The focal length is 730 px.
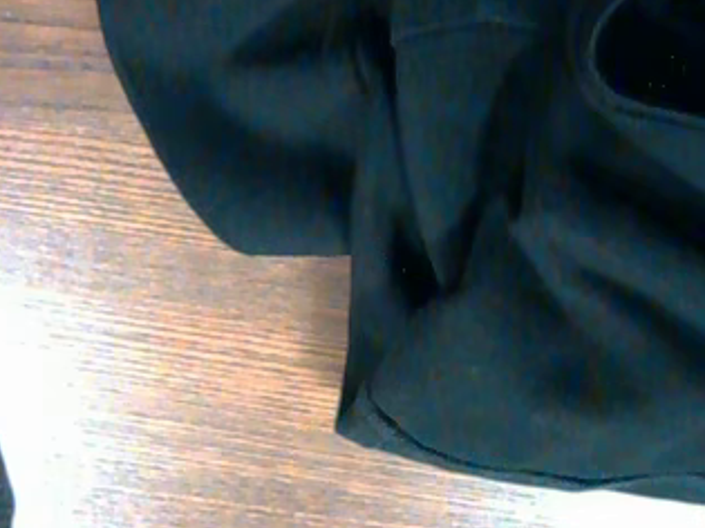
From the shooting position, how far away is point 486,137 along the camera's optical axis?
159 millimetres

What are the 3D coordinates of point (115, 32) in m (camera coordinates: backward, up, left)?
(-0.172, 0.056, 0.057)

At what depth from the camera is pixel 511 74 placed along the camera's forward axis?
0.508ft

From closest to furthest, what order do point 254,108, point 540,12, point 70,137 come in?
point 540,12
point 254,108
point 70,137

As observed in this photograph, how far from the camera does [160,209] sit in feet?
0.649

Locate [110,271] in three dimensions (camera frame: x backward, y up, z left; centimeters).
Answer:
(-20.4, -0.2, 6.7)

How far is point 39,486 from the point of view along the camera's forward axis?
0.740 ft

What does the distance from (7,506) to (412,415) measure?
96mm

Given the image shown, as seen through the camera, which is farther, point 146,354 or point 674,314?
point 146,354

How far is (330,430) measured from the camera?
0.700 feet

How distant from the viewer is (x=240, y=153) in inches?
6.93

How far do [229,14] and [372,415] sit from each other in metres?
0.103

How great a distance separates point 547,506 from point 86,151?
16.5 centimetres

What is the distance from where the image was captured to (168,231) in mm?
200

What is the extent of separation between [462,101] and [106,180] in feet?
0.327

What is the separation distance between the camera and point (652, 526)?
0.216 m

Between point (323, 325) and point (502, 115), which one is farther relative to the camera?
point (323, 325)

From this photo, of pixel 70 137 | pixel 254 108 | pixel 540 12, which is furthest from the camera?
pixel 70 137

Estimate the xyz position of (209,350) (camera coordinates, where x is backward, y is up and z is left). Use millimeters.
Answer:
(-209, -24, 40)

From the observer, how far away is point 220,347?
209 mm

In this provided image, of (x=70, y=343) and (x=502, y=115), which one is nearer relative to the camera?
(x=502, y=115)

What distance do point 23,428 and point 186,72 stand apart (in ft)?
0.395

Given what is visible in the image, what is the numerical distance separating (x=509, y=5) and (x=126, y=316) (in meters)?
0.132
